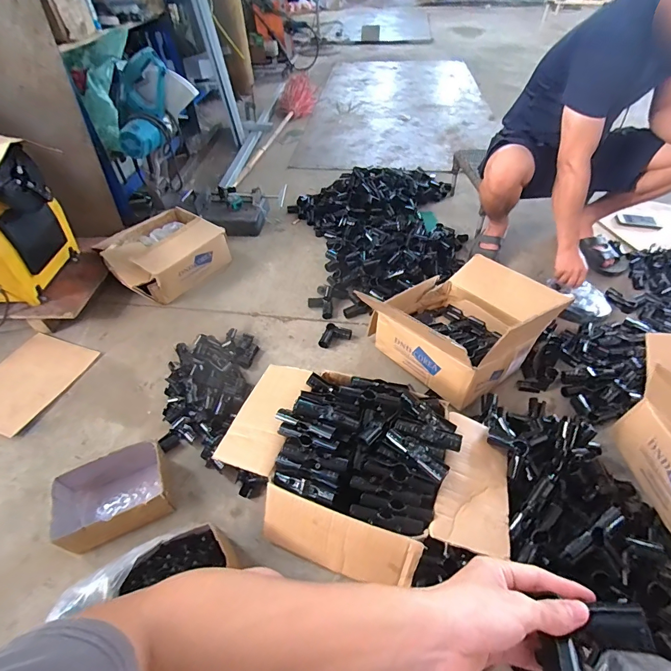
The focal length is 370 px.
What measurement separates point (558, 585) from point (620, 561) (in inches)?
18.06

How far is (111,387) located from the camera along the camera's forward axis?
1.064m

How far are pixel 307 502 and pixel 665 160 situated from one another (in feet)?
4.817

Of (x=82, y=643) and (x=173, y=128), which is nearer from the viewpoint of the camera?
(x=82, y=643)

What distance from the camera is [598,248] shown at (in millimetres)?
1400

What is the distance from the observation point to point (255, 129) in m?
2.328

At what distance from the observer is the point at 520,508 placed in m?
0.695

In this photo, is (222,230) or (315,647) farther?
(222,230)

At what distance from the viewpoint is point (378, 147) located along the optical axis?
2237 mm

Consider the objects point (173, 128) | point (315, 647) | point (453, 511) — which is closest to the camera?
point (315, 647)

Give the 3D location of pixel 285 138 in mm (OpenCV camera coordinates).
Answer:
(-317, -1254, 2359)

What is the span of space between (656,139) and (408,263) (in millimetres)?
854

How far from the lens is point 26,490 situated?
34.36 inches

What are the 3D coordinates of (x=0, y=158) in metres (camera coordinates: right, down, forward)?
(-0.867, -0.458, 0.957)

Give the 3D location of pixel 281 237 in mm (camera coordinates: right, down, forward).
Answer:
(-226, -410, 1553)

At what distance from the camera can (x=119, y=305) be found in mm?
1254

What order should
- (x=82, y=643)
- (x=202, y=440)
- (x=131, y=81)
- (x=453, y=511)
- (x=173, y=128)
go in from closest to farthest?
(x=82, y=643), (x=453, y=511), (x=202, y=440), (x=131, y=81), (x=173, y=128)

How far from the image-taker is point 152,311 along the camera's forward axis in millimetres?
1258

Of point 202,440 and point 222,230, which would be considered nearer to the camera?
point 202,440

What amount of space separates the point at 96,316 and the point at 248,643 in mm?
1232

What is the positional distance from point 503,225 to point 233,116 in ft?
5.130

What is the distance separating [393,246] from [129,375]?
91.0cm

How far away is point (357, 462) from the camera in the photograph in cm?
72.8
